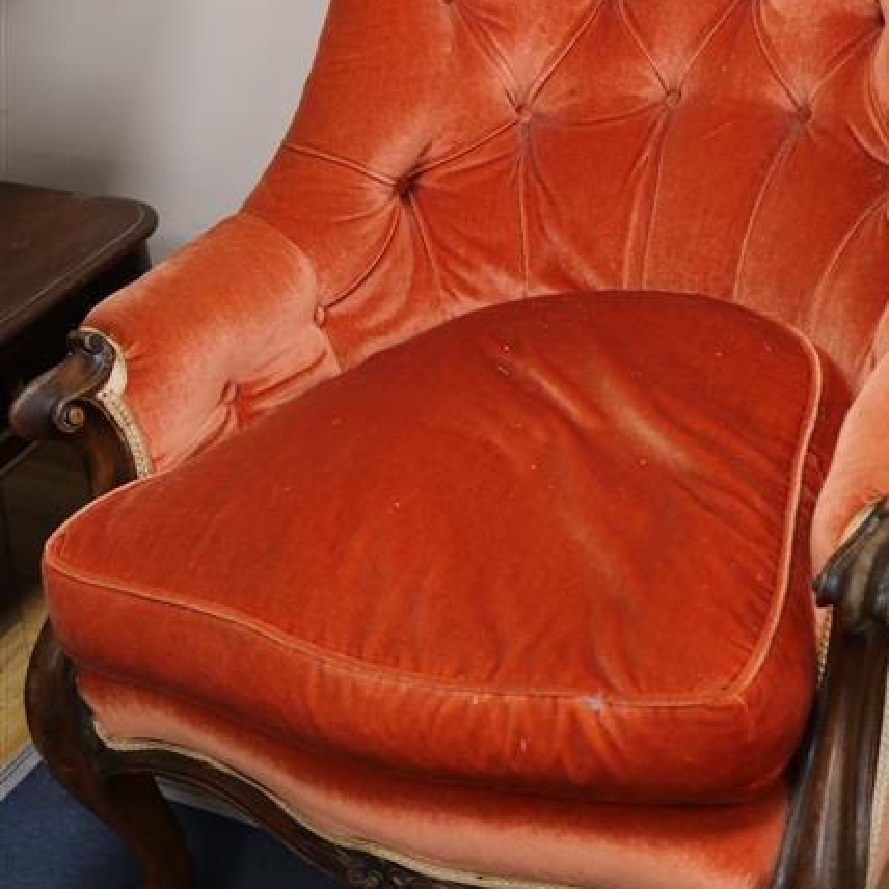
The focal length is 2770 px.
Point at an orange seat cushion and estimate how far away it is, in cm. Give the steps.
Pixel: (495, 553)
Edges: (52, 603), (806, 516)
Span in pixels = √((806 − 52)² + (603 − 516)²) = 759 px
Actual span ≈ 53.2 cm
Depth = focal length × actual span / span in pixels = 2770 × 53.2 / 759 = 194.2 cm
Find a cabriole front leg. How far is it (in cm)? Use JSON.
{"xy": [827, 848], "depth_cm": 185.4}
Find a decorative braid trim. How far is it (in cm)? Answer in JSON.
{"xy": [449, 875], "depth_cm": 195.0}
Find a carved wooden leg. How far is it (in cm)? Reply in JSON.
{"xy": [115, 806], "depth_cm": 213.8}
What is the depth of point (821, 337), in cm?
218.3
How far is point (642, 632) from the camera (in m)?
1.857
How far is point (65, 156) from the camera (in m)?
2.945
